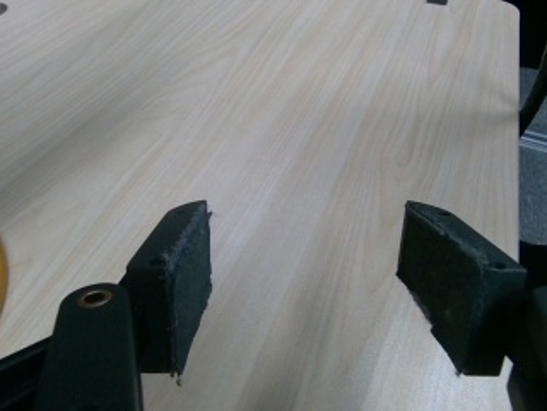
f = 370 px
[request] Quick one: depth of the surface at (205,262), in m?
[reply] 0.096 m
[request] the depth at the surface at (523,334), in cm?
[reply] 6.9 cm
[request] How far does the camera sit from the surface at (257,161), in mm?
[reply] 244 mm
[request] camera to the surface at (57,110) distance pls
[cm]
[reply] 27.7 cm
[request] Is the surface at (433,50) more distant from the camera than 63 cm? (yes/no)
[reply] no
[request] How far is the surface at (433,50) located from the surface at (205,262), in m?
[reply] 0.331 m
